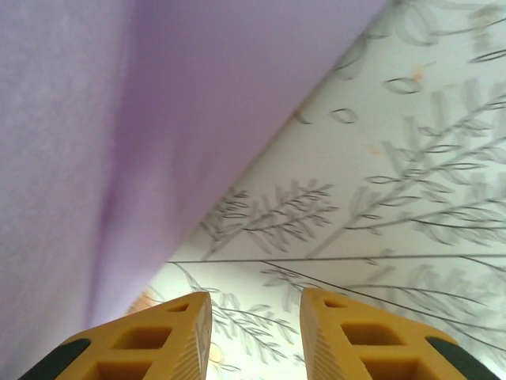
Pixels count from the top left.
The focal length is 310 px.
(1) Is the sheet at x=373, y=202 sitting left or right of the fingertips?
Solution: right
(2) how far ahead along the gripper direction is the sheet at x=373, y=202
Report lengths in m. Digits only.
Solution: 0.008
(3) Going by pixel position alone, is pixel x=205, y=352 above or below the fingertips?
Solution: below
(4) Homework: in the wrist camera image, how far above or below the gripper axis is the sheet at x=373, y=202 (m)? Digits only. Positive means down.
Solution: -0.031
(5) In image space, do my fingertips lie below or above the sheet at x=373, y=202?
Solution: below
